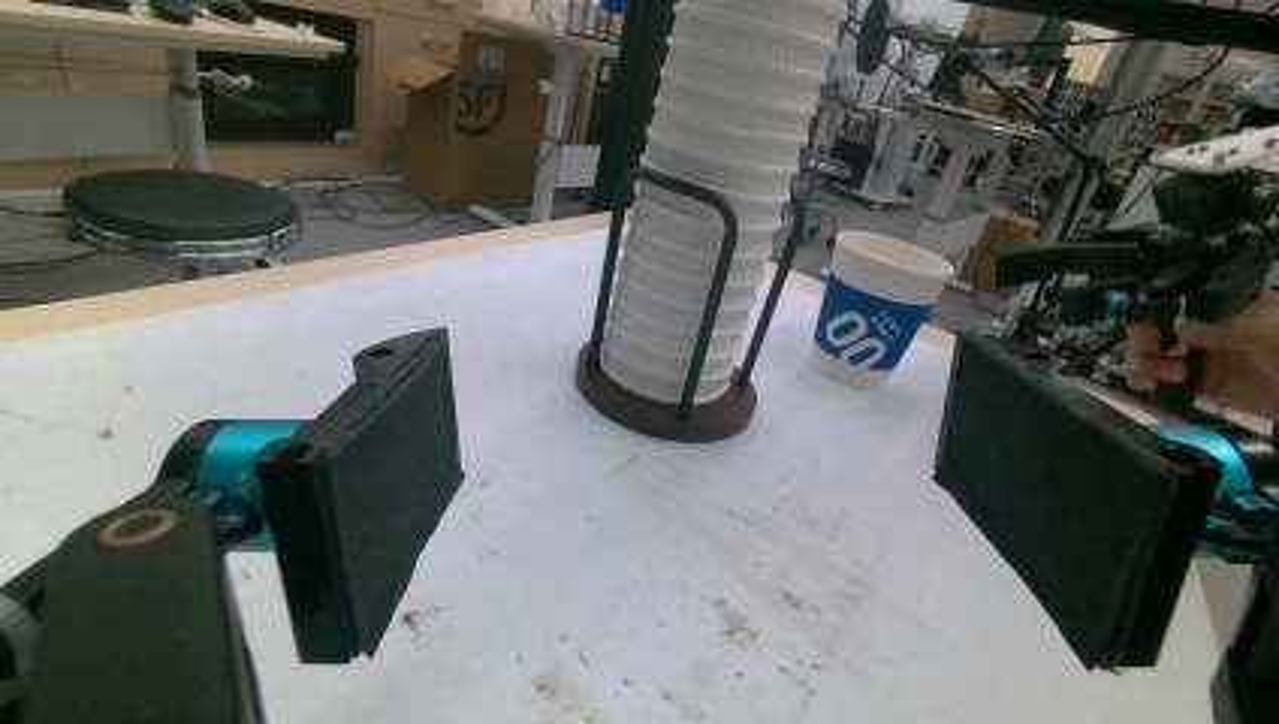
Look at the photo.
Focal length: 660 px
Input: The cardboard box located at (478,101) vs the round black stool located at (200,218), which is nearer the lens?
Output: The round black stool.
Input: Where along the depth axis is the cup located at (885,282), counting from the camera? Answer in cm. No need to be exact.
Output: Around 41 centimeters.
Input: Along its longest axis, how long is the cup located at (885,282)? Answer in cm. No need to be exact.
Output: Around 11 centimeters.
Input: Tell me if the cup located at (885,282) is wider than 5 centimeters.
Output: Yes.
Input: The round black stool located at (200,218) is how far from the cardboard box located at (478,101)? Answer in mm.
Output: Around 1612 millimeters.
